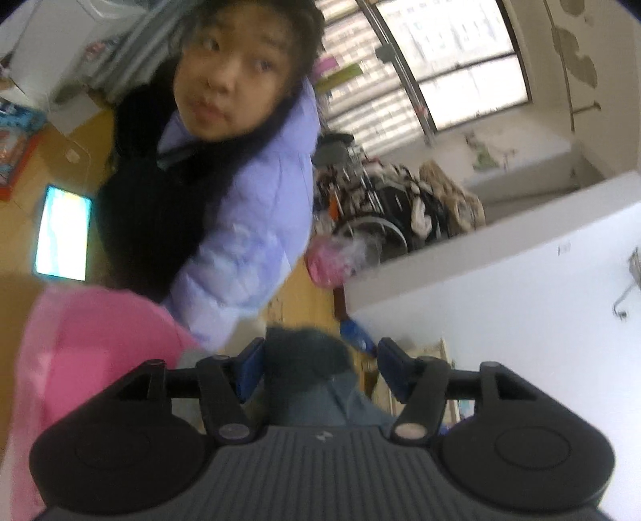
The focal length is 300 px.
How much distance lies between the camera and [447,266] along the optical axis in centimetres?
156.5

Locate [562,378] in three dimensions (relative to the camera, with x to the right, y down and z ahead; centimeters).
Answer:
(173.8, 71.8, 154.9)

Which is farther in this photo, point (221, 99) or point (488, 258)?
point (488, 258)

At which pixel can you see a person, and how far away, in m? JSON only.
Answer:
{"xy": [241, 225], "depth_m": 0.369}

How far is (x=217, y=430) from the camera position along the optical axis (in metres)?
0.061

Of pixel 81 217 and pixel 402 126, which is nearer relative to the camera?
pixel 81 217

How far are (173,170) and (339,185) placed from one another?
168.0 centimetres

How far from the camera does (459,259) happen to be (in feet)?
5.055

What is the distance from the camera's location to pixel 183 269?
1.299 ft

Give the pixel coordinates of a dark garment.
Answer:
[305, 361]

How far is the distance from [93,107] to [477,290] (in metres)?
1.921

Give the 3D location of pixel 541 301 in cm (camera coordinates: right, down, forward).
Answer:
(137.2, 14.3, 149.6)

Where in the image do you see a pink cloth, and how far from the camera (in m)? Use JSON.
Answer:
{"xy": [91, 345], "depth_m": 0.146}

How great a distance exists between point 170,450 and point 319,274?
1.708 metres

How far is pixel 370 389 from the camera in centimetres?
180.8

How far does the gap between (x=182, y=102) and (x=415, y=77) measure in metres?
2.705

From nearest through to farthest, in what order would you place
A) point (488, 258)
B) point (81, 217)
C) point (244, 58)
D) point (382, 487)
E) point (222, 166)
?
1. point (382, 487)
2. point (244, 58)
3. point (222, 166)
4. point (81, 217)
5. point (488, 258)

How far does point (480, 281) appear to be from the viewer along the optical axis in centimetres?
150.4

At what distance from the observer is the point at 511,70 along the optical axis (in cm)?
195.0

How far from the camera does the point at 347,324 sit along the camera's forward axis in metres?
1.831
